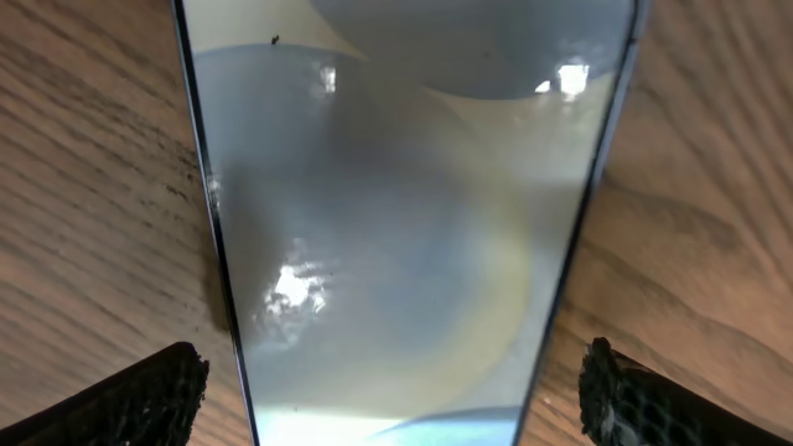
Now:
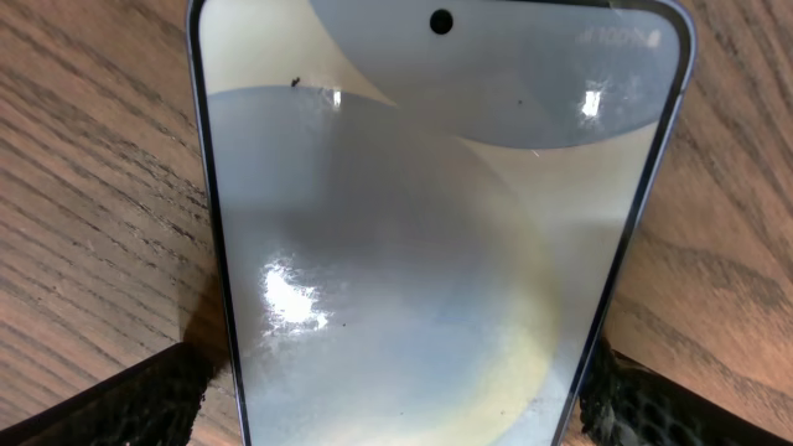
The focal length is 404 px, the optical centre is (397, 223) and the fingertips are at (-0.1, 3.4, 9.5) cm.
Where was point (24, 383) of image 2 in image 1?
[33, 343]
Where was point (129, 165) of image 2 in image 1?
[122, 128]
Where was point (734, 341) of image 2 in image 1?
[697, 284]
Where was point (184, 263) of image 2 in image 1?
[178, 222]
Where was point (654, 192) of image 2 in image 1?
[618, 143]
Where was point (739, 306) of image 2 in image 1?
[700, 251]
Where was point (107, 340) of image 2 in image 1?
[110, 299]
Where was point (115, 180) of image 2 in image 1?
[110, 143]
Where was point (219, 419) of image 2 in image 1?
[220, 374]
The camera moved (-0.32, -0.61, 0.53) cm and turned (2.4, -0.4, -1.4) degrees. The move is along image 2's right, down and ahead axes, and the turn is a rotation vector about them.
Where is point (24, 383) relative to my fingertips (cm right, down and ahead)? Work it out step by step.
Same point in image 1: (33, 343)
Lens distortion: small
With the camera's turn undone = (33, 343) rotated by (-2.4, 0.4, 1.4) degrees = (30, 352)
Shift in y = 352 − 383 = -31 px
Pixels from centre = 352 − 223 = 129 px
Depth = (focal length × move down − pixels from centre × move ahead) / shift = (404 × (-0.61) − 129 × 0.53) / (-31) = (-246.44 − 68.37) / (-31) = -314.81 / (-31) = 10.2 cm
Right of the camera = (x − centre x) × depth / focal length = (24 − 397) × 10.2 / 404 = -9.4 cm
Down from the camera = (y − centre y) × depth / focal length = (383 − 223) × 10.2 / 404 = 4.0 cm
From the fingertips = (right, down, depth) − fingertips = (-9.4, 4.0, 10.2) − (-0.1, 3.4, 9.5) = (-9.3, 0.6, 0.7) cm
Between the fingers? no
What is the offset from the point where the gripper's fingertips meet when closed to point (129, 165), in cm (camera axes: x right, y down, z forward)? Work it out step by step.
Same point in image 1: (122, 128)
Lens distortion: small
With the camera's turn undone = (122, 128) rotated by (-2.4, 0.4, 1.4) degrees = (131, 140)
Shift in y = 140 − 165 = -25 px
Pixels from centre = 140 − 223 = -83 px
Depth = (focal length × move down − pixels from centre × move ahead) / shift = (404 × (-0.61) − (-83) × 0.53) / (-25) = (-246.44 − (-43.99)) / (-25) = -202.45 / (-25) = 8.1 cm
Right of the camera = (x − centre x) × depth / focal length = (129 − 397) × 8.1 / 404 = -5.4 cm
Down from the camera = (y − centre y) × depth / focal length = (165 − 223) × 8.1 / 404 = -1.2 cm
From the fingertips = (right, down, depth) − fingertips = (-5.4, -1.2, 8.1) − (-0.1, 3.4, 9.5) = (-5.3, -4.6, -1.4) cm
Between the fingers? no
